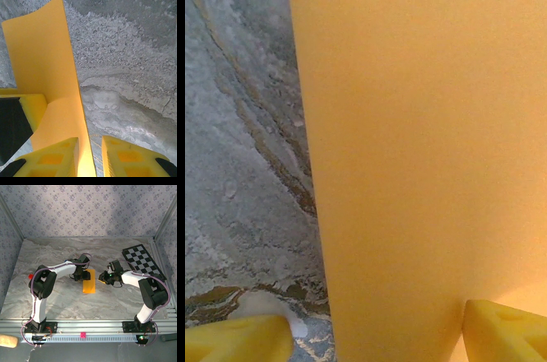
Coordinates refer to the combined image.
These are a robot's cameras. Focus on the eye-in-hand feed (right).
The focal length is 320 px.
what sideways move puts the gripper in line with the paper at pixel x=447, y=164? Approximately 2.1 cm to the right.
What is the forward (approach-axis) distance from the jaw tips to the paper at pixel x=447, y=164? 1.0 cm in the pointing direction.
